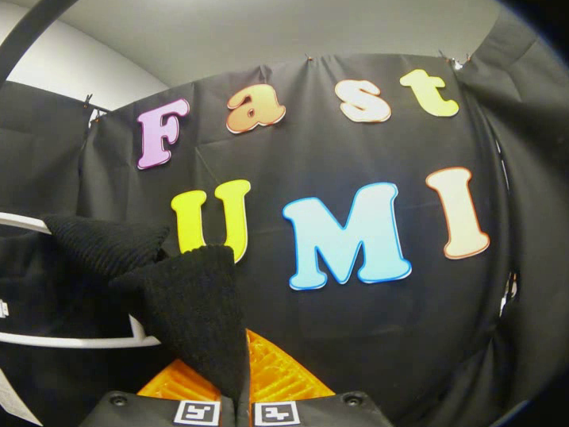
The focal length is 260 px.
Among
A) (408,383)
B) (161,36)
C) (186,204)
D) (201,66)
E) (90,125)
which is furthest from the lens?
(201,66)

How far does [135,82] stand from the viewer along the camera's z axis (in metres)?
2.242

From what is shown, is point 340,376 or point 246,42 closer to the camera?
point 340,376

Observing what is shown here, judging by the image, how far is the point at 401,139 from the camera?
28.12 inches

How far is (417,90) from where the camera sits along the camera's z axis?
2.445ft

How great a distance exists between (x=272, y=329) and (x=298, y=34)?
9.364ft

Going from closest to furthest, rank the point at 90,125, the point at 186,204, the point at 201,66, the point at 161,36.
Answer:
the point at 186,204 → the point at 90,125 → the point at 161,36 → the point at 201,66

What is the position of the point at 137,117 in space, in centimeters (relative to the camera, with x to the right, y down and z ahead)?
(-66.8, -53.0, 97.1)

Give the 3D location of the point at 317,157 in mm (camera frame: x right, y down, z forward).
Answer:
(104, -194, 762)

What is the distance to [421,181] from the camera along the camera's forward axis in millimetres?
657

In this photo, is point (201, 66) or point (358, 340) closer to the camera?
point (358, 340)

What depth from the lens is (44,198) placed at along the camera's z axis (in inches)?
27.98

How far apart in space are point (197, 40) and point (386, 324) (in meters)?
3.035

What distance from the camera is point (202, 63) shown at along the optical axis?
2422 mm

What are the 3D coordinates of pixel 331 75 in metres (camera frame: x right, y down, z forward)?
(0.211, -0.609, 0.853)

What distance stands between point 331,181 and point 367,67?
61.2 centimetres

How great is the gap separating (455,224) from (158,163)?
1047mm

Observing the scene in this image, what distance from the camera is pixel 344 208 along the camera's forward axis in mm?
689

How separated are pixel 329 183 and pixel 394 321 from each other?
464mm

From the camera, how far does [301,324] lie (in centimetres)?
60.3

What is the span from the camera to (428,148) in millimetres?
680

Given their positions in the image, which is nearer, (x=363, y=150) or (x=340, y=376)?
(x=340, y=376)

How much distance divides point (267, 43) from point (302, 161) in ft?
7.797
